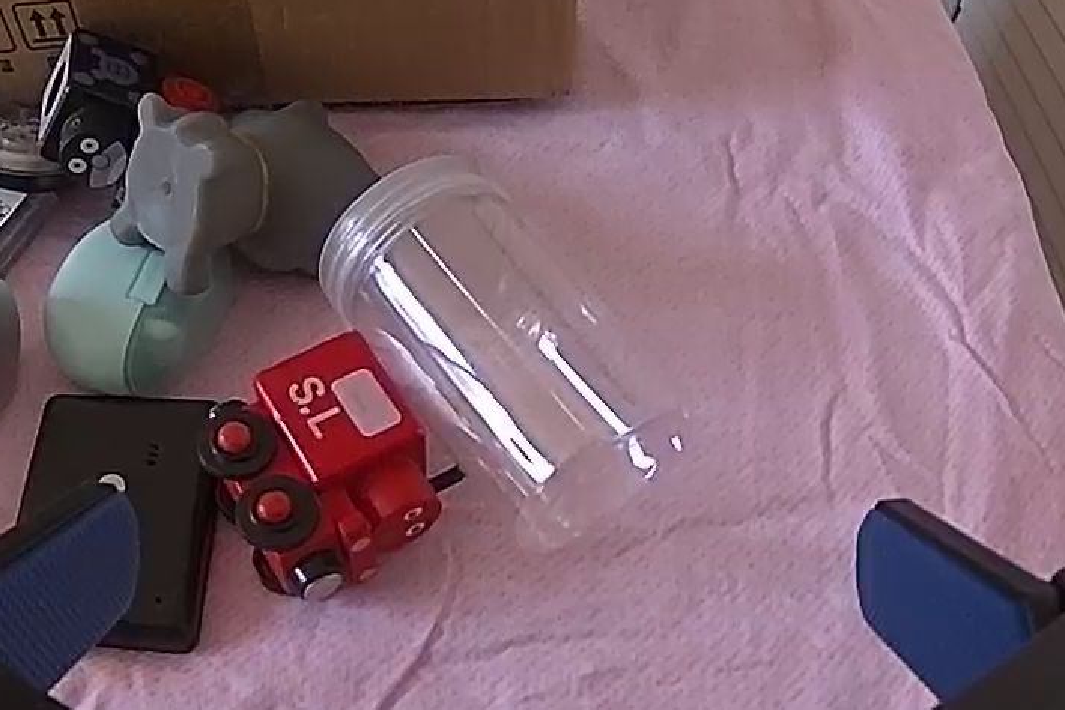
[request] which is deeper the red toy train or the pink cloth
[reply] pink cloth
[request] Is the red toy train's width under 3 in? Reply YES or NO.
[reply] YES
